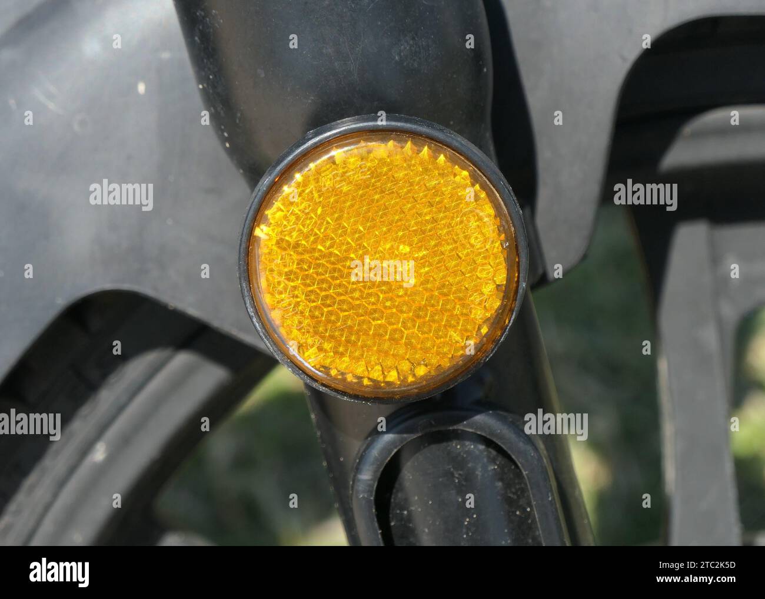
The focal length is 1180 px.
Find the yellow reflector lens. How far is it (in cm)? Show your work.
Location: (384, 265)
Opposite edges: (258, 212), (510, 315)
Span in the image = sqrt((510 - 258)^2 + (315 - 212)^2) = 272 px
True span ≈ 5.5 cm
Distance from the camera = focal length * true span / span in the image = 1180 * 5.5 / 272 = 23.9 cm
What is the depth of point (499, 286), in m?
0.242
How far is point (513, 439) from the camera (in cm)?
26.9
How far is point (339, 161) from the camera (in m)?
0.236
